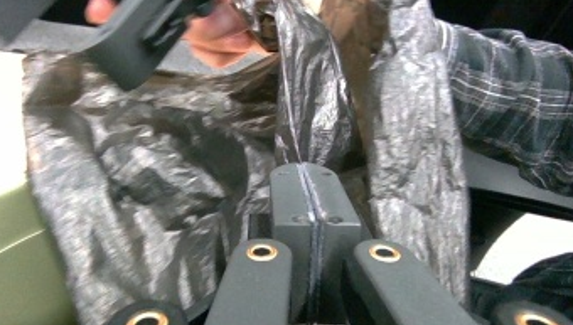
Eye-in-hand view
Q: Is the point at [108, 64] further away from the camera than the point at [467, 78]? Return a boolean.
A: False
